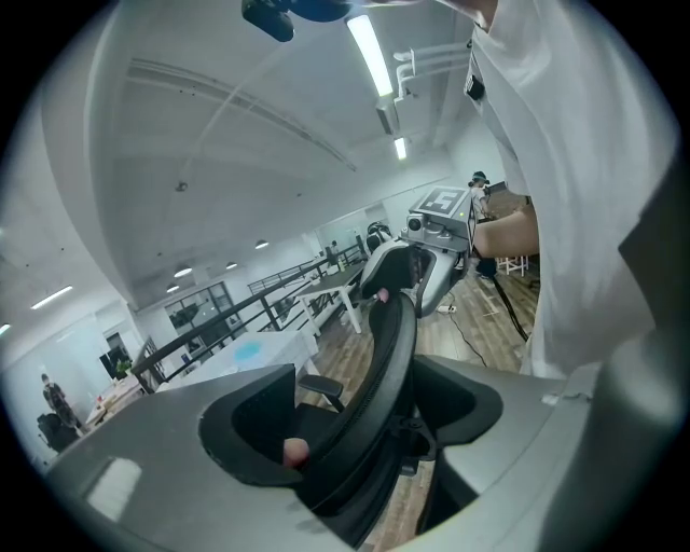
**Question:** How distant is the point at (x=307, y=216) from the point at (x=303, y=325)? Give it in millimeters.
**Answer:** 4102 millimeters.

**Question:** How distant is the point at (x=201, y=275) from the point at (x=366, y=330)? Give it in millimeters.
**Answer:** 5996 millimeters.

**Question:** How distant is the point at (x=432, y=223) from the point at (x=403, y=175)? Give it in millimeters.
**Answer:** 5108 millimeters.

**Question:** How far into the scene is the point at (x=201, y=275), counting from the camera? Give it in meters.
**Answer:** 4.610 meters.

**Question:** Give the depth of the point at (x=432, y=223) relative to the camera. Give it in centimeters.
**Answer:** 21.3 centimeters.

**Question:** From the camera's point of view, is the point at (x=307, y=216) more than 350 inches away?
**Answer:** No.

